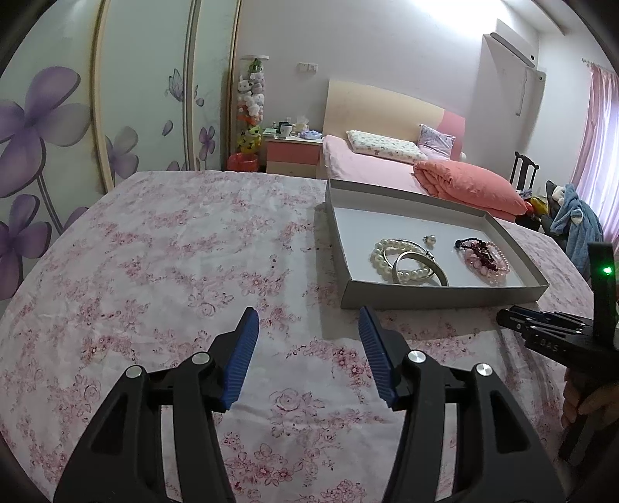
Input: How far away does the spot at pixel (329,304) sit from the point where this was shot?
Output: 20.3 cm
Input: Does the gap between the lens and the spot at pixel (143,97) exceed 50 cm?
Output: yes
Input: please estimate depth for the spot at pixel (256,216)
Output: 29.8 cm
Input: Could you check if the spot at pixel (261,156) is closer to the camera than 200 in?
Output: yes
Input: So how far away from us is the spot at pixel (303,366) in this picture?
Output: 15.6 cm
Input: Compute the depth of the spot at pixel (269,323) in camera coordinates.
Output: 18.1 cm
